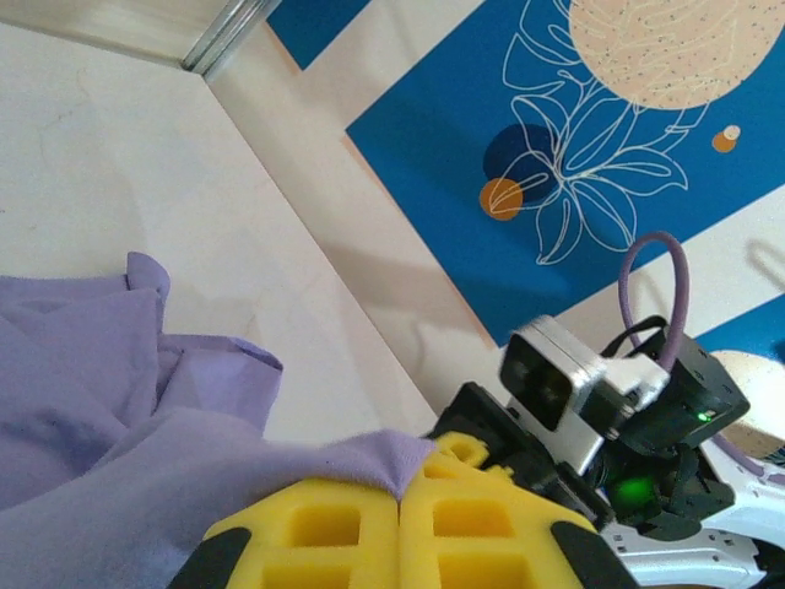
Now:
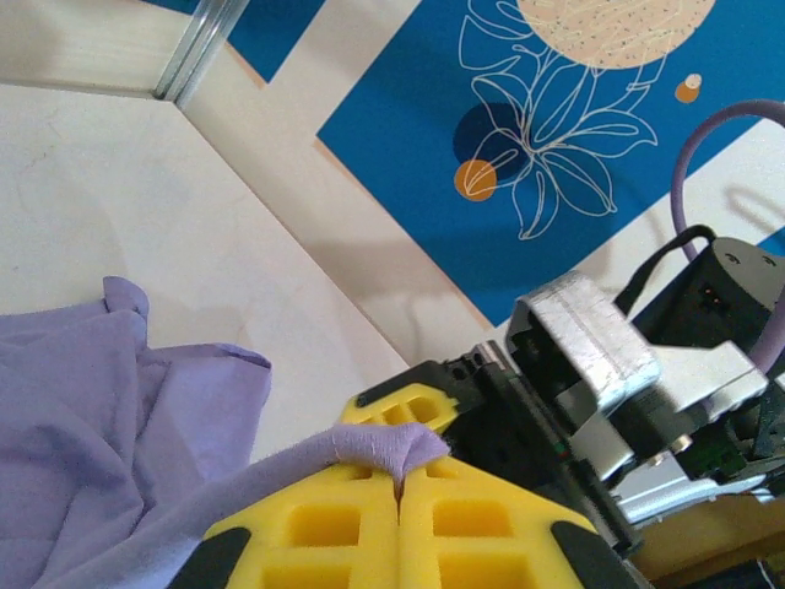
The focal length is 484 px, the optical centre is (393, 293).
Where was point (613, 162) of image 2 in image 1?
[642, 200]
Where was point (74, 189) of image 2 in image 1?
[97, 153]
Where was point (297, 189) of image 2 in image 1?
[317, 182]
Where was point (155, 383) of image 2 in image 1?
[165, 371]
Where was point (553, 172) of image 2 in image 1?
[580, 201]
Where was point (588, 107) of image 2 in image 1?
[624, 142]
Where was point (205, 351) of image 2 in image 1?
[217, 340]
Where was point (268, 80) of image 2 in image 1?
[303, 67]
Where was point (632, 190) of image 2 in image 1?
[656, 230]
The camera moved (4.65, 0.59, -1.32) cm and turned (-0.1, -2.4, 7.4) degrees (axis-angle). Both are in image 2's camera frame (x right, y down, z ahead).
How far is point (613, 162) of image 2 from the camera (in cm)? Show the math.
In image 1: (642, 200)
Lens distortion: small
Corrected for the turn = (642, 200) rotated by (0.1, 2.4, -7.4) degrees = (654, 164)
Disparity in x = 654 - 613 = 41 px
Pixels from centre = 654 - 393 = 261 px
Depth = (focal length * move right - pixels from centre * move ahead) / disparity = (484 * 4.65 - 261 * (-1.32)) / 41 = (2250.6 - (-344.52)) / 41 = 2595.12 / 41 = 63.3 cm
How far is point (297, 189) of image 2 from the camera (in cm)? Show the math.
In image 1: (317, 182)
Lens distortion: small
Corrected for the turn = (317, 182) rotated by (0.1, 2.4, -7.4) degrees = (324, 191)
Disparity in x = 324 - 297 = 27 px
Pixels from centre = 324 - 393 = -69 px
Depth = (focal length * move right - pixels from centre * move ahead) / disparity = (484 * 4.65 - (-69) * (-1.32)) / 27 = (2250.6 - 91.08) / 27 = 2159.52 / 27 = 80.0 cm
